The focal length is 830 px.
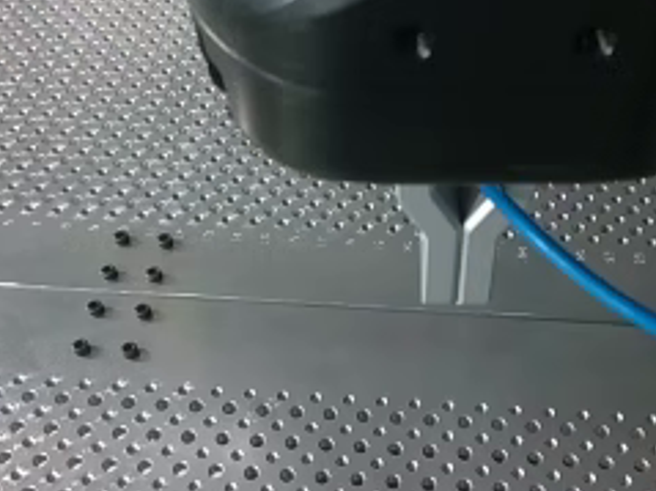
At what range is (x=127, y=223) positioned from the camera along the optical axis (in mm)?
600

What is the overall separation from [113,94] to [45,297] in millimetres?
205

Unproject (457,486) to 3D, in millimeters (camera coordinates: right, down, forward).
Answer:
(72, 134, 458)

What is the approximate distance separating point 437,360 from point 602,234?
0.159 m

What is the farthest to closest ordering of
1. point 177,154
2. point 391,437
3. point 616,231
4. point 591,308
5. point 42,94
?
point 42,94
point 177,154
point 616,231
point 591,308
point 391,437

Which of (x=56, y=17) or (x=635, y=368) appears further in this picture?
(x=56, y=17)

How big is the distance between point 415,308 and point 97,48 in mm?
381

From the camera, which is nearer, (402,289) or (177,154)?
(402,289)

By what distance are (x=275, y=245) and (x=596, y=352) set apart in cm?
22.6

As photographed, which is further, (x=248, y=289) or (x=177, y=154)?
(x=177, y=154)

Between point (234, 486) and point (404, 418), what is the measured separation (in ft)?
0.341

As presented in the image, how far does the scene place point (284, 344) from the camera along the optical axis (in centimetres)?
52.8

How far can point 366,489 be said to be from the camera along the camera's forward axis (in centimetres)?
46.1

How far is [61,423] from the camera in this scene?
499 millimetres

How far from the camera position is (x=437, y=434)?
1.576 ft

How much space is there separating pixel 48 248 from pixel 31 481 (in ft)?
0.565

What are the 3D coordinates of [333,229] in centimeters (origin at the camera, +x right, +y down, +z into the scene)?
(0.4, -1.2, 58.9)

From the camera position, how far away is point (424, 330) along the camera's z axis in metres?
0.528

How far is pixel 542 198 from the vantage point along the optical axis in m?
0.600

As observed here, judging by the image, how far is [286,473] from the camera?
0.471m

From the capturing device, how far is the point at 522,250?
0.568 m

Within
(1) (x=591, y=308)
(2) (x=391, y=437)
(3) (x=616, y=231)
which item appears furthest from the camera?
(3) (x=616, y=231)

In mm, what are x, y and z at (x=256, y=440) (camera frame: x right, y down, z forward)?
(-41, 113, 485)
